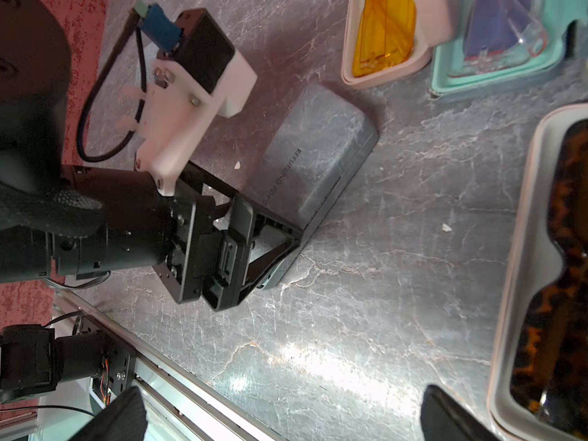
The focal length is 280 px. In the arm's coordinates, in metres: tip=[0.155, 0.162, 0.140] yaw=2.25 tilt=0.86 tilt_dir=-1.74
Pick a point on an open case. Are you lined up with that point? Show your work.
Open case: pixel (525, 277)
Where the gripper would land, going straight down: (397, 345)
Error right in the image ≈ 0.074 m
Error up in the image ≈ 0.043 m
Image right, in the arm's axes = (cos(yaw), sin(yaw)) = (cos(2.25), sin(2.25)) = (-0.628, 0.778)
Image up, in the arm's axes = (-sin(yaw), cos(yaw)) = (-0.778, -0.628)
Move = error right × image right + error up × image up = 0.074 × (-0.628, 0.778) + 0.043 × (-0.778, -0.628) = (-0.080, 0.031) m
New position = tip + move = (0.155, 0.162) + (-0.080, 0.031) = (0.075, 0.193) m
Length of the move = √((-0.080)² + 0.031²) = 0.086 m
Lined up (within 0.02 m)? 0.086 ≥ 0.02, so no
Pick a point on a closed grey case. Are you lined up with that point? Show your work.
Closed grey case: pixel (319, 151)
Where the gripper would land, going straight down: (397, 345)
Error right in the image ≈ -0.040 m
Error up in the image ≈ 0.134 m
Image right, in the arm's axes = (cos(yaw), sin(yaw)) = (cos(2.25), sin(2.25)) = (-0.628, 0.778)
Image up, in the arm's axes = (-sin(yaw), cos(yaw)) = (-0.778, -0.628)
Move = error right × image right + error up × image up = -0.040 × (-0.628, 0.778) + 0.134 × (-0.778, -0.628) = (-0.079, -0.115) m
New position = tip + move = (0.155, 0.162) + (-0.079, -0.115) = (0.076, 0.047) m
Length of the move = √((-0.079)² + (-0.115)²) = 0.140 m
Lined up (within 0.02 m)? 0.140 ≥ 0.02, so no
